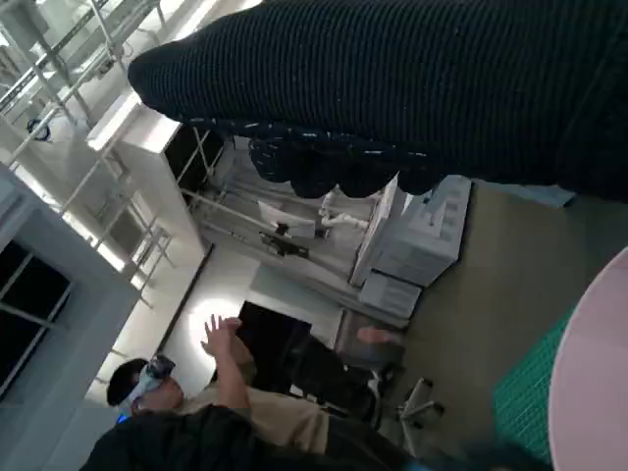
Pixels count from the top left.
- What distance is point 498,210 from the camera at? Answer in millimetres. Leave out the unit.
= 2706
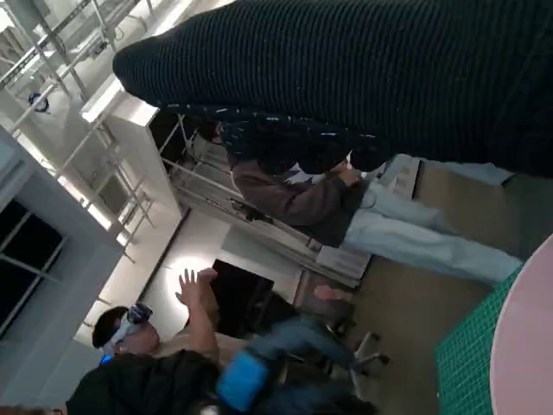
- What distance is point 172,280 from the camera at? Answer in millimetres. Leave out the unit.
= 3903
